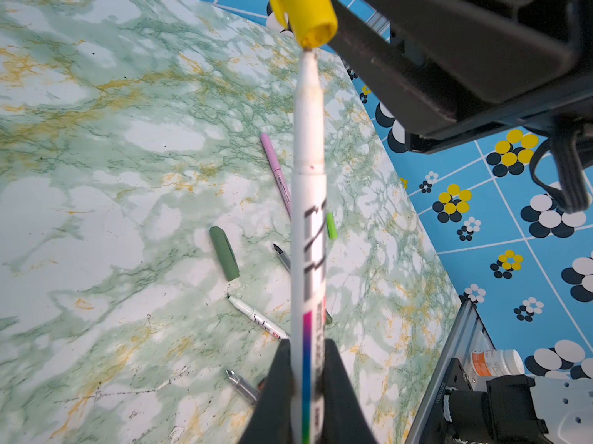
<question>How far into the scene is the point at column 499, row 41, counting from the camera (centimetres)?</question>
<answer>5.8 cm</answer>
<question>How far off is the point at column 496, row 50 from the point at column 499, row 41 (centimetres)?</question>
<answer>0.2 cm</answer>
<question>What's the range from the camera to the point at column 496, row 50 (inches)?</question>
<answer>2.4 in</answer>
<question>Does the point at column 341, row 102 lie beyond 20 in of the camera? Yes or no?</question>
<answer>yes</answer>
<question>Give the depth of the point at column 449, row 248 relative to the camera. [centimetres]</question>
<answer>67.7 cm</answer>
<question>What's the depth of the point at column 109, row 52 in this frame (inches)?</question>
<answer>11.2 in</answer>
